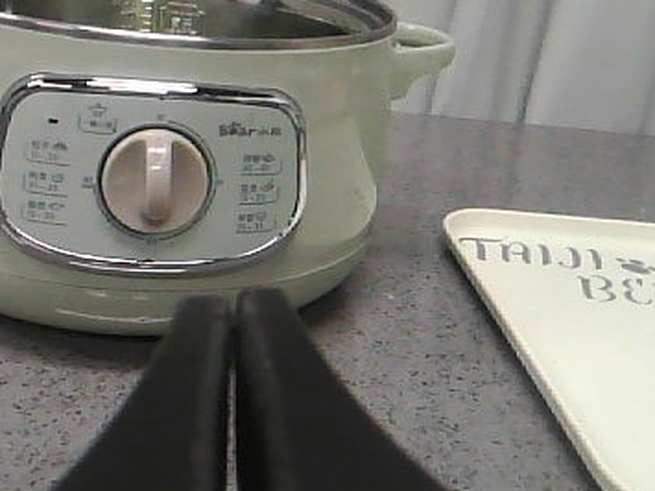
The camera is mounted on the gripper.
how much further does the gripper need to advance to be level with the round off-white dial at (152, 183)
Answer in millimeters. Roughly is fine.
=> 187 mm
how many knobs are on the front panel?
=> just one
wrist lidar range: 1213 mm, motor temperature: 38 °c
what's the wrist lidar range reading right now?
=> the wrist lidar range is reading 1213 mm.
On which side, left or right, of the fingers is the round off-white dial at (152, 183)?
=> left
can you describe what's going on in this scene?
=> a pale green electric cooker with a clear lid sits on a speckled grey countertop, next to a light tray with lettering on it. the dark gripper fingers reach in from the bottom, and there's a whitish curtain-like backdrop behind.
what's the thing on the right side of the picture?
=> a cream-coloured tray
